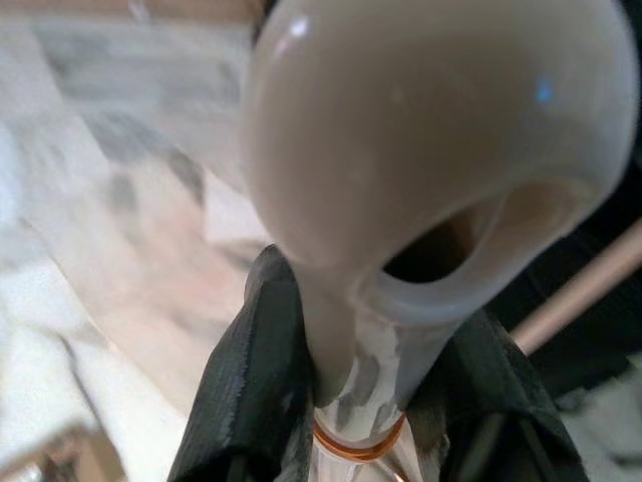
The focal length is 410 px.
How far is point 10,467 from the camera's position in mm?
654

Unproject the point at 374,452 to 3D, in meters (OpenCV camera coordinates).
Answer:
(0.011, 0.046, 0.088)

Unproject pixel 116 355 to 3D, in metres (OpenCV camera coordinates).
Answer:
(-0.411, 0.229, 0.797)

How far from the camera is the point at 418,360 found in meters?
0.062

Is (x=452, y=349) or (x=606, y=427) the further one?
(x=606, y=427)

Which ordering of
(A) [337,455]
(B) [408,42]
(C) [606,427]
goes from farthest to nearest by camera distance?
(C) [606,427]
(A) [337,455]
(B) [408,42]

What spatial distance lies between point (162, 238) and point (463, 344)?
0.994 meters

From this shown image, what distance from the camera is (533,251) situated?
0.197ft

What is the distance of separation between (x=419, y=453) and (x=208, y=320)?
867 mm

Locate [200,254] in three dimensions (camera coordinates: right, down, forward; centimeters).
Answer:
(-29.7, 3.6, 96.4)

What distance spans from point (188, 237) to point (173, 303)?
0.178 meters

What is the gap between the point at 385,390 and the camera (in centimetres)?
6.6

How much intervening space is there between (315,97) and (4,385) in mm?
930

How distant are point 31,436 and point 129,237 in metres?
0.429

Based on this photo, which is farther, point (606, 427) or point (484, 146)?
point (606, 427)

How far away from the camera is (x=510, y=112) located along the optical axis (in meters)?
0.049

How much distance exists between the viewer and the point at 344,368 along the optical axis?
6.3 centimetres

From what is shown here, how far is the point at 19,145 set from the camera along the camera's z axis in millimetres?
1034

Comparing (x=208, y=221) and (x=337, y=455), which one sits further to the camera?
(x=208, y=221)

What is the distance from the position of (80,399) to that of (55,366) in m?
0.085

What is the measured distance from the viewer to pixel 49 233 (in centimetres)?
91.0

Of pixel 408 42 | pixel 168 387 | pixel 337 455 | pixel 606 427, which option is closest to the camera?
pixel 408 42

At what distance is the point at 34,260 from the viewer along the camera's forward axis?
34.15 inches
